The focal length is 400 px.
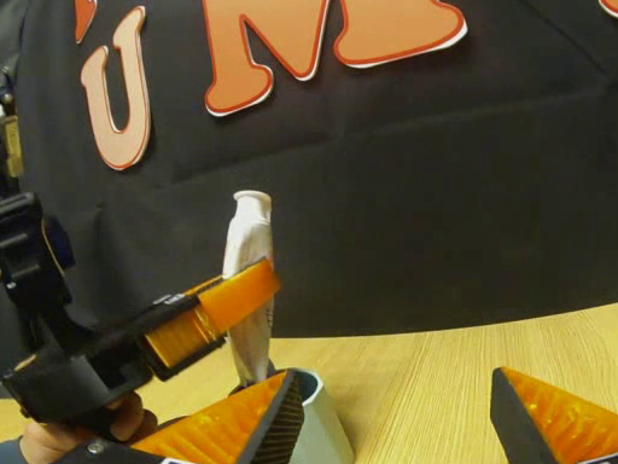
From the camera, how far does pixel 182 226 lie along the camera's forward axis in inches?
23.57

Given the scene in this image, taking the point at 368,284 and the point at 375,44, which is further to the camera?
the point at 368,284

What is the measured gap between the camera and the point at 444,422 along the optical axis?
27.7 cm

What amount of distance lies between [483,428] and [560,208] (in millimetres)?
264

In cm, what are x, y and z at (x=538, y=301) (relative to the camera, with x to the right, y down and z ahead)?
(26.7, 9.8, 39.1)

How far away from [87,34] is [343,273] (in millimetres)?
750

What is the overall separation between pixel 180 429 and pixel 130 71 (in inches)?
25.25

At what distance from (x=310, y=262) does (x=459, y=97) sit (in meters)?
0.296

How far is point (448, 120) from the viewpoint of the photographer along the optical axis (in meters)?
0.364

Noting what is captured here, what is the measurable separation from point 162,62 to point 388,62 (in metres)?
0.358

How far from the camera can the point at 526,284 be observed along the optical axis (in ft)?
1.283

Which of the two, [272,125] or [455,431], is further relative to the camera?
[272,125]

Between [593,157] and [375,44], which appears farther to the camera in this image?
[375,44]

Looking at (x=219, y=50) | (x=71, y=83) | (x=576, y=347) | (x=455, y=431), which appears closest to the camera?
(x=455, y=431)

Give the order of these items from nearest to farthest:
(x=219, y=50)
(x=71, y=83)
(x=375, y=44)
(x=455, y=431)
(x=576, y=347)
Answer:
(x=455, y=431), (x=576, y=347), (x=375, y=44), (x=219, y=50), (x=71, y=83)

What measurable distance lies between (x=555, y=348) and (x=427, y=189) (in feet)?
0.790

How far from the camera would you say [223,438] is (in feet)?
0.340

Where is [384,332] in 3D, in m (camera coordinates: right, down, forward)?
(0.097, 0.156, 0.500)

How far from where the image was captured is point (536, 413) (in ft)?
0.313

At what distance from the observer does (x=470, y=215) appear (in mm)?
393

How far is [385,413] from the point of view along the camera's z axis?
31.8 cm

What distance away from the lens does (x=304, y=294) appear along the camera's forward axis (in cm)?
53.2

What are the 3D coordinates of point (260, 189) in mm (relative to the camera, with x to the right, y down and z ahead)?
(-65, -63, 503)
